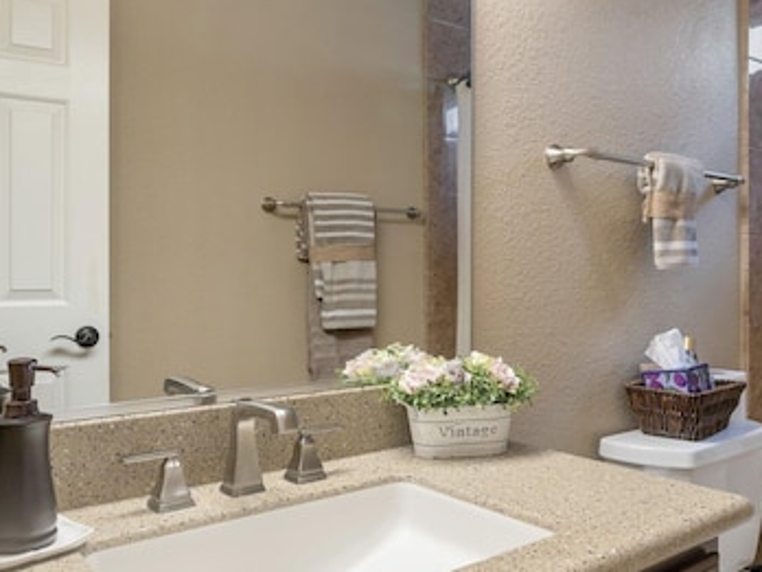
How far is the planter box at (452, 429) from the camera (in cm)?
118.4
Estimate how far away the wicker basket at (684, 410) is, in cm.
157.3
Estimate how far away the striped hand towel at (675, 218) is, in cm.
162.5
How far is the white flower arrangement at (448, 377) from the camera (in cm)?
121.7
